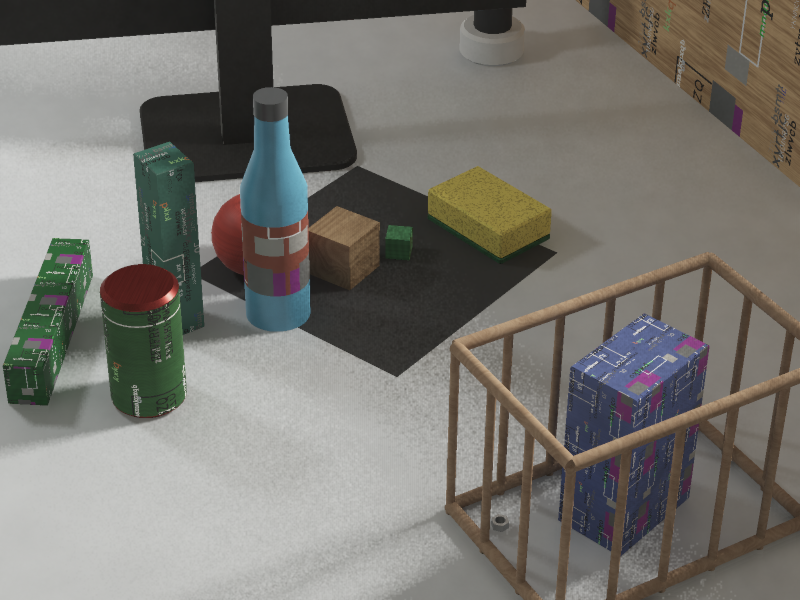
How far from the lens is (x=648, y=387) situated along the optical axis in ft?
4.554

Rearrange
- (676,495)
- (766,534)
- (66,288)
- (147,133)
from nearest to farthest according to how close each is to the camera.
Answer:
(676,495)
(766,534)
(66,288)
(147,133)

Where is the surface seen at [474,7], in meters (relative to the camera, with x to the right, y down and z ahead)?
(0.078, -0.306, 1.936)

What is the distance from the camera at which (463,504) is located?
4.935ft

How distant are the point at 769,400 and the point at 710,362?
0.229 ft

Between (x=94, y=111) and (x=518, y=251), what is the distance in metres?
0.525

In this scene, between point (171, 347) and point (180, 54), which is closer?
point (171, 347)

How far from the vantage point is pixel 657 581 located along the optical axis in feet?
4.688

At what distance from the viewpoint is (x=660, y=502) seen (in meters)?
1.484

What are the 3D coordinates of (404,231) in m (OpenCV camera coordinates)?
(0.004, -0.066, 1.796)

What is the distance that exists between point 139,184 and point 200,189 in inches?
10.76

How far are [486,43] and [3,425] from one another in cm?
77.5

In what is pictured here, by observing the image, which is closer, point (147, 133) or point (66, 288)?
point (66, 288)

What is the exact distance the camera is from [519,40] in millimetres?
2106

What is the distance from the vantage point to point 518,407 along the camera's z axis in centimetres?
134.3

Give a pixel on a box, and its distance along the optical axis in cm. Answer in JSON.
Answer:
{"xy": [48, 322], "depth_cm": 164.0}

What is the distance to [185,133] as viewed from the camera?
196.8 centimetres

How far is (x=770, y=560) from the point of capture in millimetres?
1467
